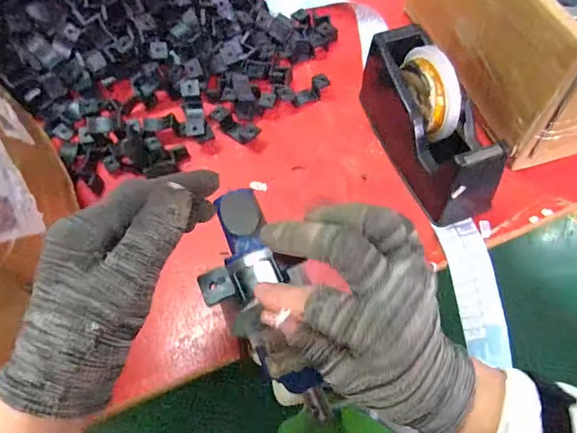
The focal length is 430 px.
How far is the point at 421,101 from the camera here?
1.366ft

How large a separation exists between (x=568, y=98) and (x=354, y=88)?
251 millimetres

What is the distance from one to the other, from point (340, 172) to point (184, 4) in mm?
281

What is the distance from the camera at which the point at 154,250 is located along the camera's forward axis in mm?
230

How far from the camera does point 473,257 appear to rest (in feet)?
1.372

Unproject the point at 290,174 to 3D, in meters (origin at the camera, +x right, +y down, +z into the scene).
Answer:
(0.004, -0.048, 0.495)

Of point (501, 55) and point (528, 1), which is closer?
point (528, 1)

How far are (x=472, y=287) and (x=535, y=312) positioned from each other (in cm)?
111.8

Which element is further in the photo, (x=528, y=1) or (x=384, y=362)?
(x=528, y=1)

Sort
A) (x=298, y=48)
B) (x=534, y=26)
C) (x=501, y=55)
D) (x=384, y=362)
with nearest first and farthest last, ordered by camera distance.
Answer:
1. (x=384, y=362)
2. (x=534, y=26)
3. (x=501, y=55)
4. (x=298, y=48)

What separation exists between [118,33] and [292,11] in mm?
221

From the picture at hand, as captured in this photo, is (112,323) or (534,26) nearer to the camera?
(112,323)

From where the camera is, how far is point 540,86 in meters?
0.370

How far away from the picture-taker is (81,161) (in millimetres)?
509

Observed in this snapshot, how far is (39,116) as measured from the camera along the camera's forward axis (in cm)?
54.0

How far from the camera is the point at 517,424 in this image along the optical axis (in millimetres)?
237

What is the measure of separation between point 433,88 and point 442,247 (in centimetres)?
15.6

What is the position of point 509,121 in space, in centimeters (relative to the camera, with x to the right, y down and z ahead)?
(23.1, -9.9, 42.9)

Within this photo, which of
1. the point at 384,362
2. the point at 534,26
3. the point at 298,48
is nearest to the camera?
the point at 384,362

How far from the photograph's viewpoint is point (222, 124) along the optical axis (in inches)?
20.56

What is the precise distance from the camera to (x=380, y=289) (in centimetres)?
22.3

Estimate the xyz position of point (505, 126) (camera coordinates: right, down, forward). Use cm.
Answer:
(23.1, -9.6, 43.8)

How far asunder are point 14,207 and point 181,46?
0.294 meters
